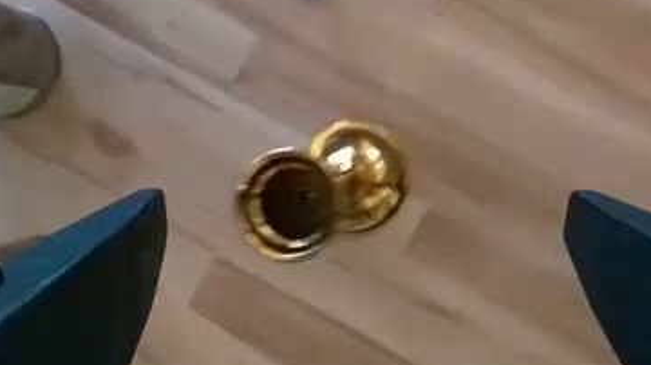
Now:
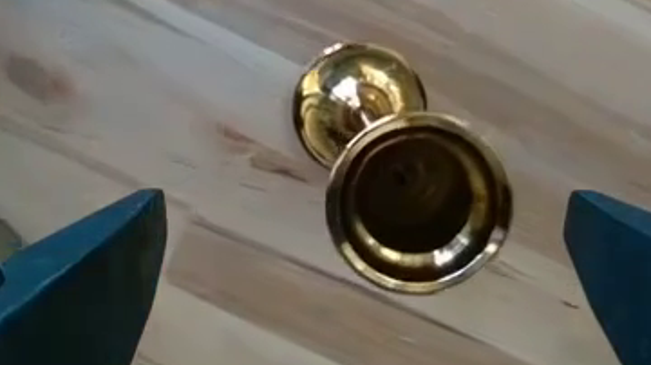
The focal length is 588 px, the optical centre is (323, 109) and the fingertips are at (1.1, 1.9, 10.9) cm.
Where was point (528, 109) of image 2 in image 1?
[494, 182]
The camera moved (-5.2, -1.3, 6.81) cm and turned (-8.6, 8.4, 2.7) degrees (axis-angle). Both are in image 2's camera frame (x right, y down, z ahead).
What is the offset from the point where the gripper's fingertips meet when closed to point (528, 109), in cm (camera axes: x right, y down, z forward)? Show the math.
Same point in image 1: (494, 182)
Lens distortion: small
Corrected for the turn = (494, 182) rotated by (8.6, -8.4, -2.7) degrees = (404, 87)
Parallax in x = 404 - 528 = -124 px
Pixels from centre = 404 - 323 = 81 px
Depth = (focal length * move right - pixels from centre * move ahead) / parallax = (588 * (-5.2) - 81 * 6.81) / (-124) = (-3057.6 - 551.61) / (-124) = -3609.21 / (-124) = 29.1 cm
Right of the camera = (x - centre x) * depth / focal length = (528 - 323) * 29.1 / 588 = 10.1 cm
Down from the camera = (y - centre y) * depth / focal length = (109 - 109) * 29.1 / 588 = 0.0 cm
From the fingertips = (right, down, depth) - fingertips = (10.1, 0.0, 29.1) - (1.1, 1.9, 10.9) = (9.0, -1.9, 18.2) cm
Would closing now pinch that exact spot? no
